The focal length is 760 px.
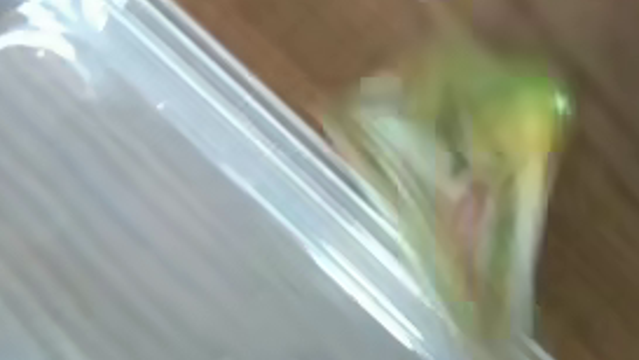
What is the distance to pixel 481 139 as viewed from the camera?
0.976 feet

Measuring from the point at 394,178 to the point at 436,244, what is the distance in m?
0.030

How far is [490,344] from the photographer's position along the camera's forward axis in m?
0.277

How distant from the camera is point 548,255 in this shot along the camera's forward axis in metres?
0.286

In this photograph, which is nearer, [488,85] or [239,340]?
[239,340]

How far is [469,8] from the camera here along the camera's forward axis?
31.2 cm

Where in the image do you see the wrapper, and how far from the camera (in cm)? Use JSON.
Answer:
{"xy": [455, 181], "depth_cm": 29.3}

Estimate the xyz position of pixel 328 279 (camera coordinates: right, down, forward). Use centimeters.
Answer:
(0.4, 3.7, 28.0)

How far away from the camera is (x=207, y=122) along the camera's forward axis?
0.961 feet

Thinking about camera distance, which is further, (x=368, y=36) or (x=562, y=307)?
(x=368, y=36)

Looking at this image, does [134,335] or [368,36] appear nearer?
[134,335]

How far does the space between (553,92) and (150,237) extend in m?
0.166

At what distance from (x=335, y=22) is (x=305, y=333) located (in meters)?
0.122

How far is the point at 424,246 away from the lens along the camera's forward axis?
286 millimetres

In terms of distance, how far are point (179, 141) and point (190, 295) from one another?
0.057 meters

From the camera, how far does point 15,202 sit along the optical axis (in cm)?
28.4

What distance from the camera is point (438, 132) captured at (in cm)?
29.8

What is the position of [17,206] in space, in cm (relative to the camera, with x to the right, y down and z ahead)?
(-10.6, 1.0, 28.3)
